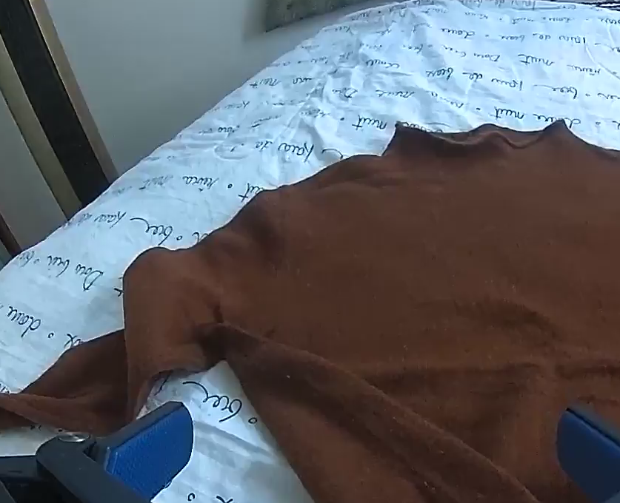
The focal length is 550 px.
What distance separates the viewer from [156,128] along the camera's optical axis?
47.12 inches

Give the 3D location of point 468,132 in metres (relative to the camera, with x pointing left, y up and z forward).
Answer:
(-0.153, 0.119, 0.519)

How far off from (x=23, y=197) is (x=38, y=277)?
815 millimetres

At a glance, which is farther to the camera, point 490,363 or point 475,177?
point 475,177

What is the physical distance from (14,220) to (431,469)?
4.034 feet

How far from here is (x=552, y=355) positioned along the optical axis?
0.992ft

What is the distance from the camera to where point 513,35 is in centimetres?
68.4

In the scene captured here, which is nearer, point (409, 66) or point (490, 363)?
point (490, 363)

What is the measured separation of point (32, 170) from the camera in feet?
3.765

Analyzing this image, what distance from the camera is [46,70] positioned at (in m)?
0.835

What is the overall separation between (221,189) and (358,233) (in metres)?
0.164

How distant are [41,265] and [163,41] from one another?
0.743 m

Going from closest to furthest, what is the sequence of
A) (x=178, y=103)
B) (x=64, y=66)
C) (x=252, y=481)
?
1. (x=252, y=481)
2. (x=64, y=66)
3. (x=178, y=103)

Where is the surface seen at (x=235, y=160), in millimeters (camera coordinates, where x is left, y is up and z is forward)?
(78, 94, 568)

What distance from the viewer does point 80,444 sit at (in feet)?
0.311

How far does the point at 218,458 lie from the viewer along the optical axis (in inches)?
12.05

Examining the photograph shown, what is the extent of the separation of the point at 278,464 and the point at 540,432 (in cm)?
14.4

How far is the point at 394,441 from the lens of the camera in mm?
279

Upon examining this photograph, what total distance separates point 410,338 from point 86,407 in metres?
0.222

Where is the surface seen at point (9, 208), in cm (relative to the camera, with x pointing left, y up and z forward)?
(71.8, 10.7, 117.5)

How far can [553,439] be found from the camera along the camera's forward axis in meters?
0.256

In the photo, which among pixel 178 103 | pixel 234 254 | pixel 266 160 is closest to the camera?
pixel 234 254

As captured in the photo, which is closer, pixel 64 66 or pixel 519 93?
pixel 519 93
